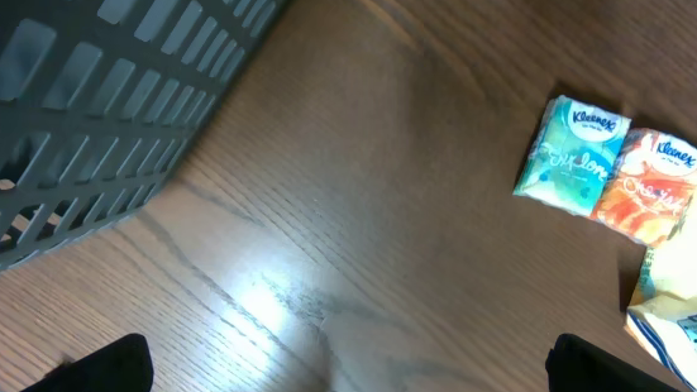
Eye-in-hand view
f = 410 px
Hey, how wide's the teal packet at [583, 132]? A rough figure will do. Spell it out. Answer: Five centimetres.
